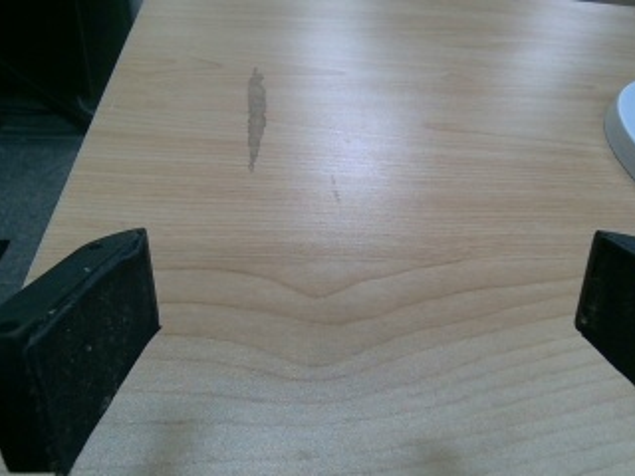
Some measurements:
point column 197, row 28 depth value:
0.277 meters.
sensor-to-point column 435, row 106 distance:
0.242 meters.
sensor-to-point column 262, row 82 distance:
0.239 meters.
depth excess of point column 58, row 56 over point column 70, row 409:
1.118 meters.
